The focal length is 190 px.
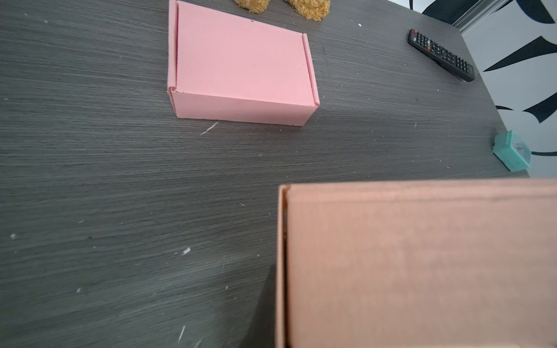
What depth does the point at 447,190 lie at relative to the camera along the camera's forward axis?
0.061 metres

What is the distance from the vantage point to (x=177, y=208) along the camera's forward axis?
7.11 inches

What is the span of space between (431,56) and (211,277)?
565mm

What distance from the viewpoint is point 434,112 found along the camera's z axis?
0.380 m

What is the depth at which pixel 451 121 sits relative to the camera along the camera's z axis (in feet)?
1.289

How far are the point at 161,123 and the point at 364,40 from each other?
0.372m

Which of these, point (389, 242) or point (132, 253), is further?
point (132, 253)

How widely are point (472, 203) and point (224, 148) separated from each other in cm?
20.0

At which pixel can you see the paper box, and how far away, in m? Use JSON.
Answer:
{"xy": [422, 264], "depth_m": 0.051}

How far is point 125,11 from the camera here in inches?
8.63

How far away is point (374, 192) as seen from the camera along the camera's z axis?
60 millimetres

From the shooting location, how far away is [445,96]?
1.359 ft

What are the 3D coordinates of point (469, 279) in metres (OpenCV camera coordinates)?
(0.046, 0.027, 0.049)

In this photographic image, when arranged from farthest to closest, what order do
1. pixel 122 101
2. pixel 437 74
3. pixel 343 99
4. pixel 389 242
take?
pixel 437 74 → pixel 343 99 → pixel 122 101 → pixel 389 242

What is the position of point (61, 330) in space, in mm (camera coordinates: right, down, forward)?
(-155, 106, 135)

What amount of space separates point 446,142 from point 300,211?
431 mm

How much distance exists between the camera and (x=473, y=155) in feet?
1.262

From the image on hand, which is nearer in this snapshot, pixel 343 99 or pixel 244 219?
pixel 244 219
